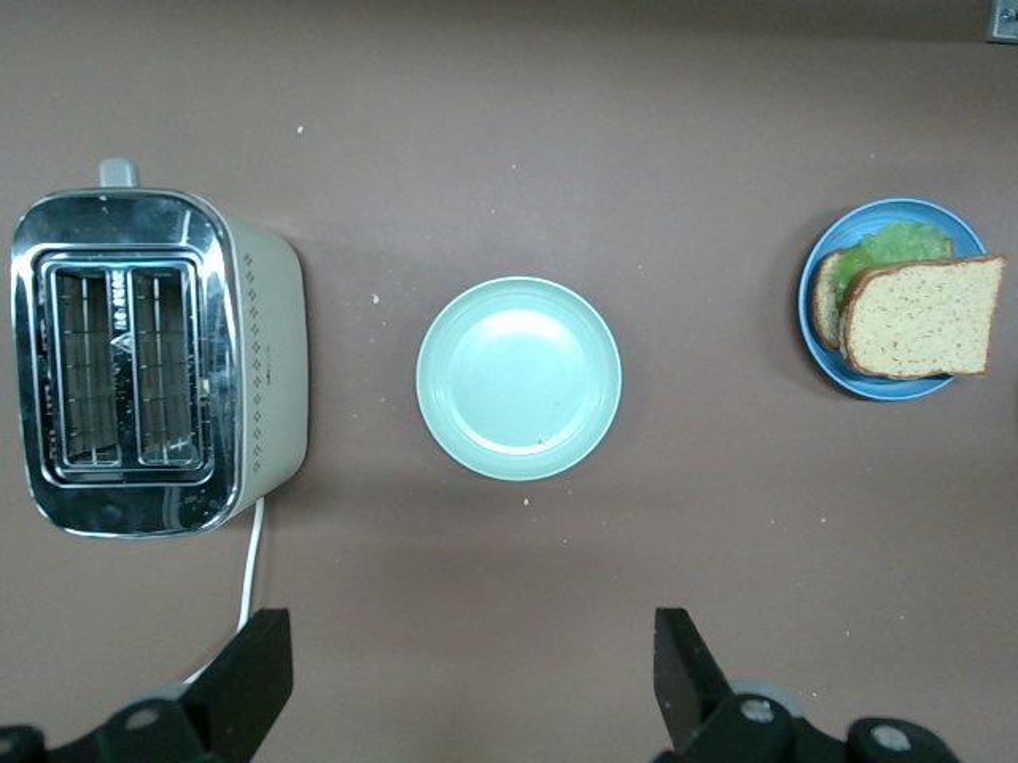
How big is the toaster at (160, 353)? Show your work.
Real size ≈ 24.2 cm
Endpoints: (154, 189), (168, 534)
Size in pixels = √((168 - 154)² + (534 - 189)²) = 345 px
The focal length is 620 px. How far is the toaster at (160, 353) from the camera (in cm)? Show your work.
Depth = focal length · real size / size in pixels = 620 · 24.2 / 345 = 43.5 cm
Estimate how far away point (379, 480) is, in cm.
62.3
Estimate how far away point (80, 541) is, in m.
0.619
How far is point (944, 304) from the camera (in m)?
0.563
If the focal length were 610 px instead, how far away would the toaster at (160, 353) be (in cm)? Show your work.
Depth = focal length · real size / size in pixels = 610 · 24.2 / 345 = 42.8 cm
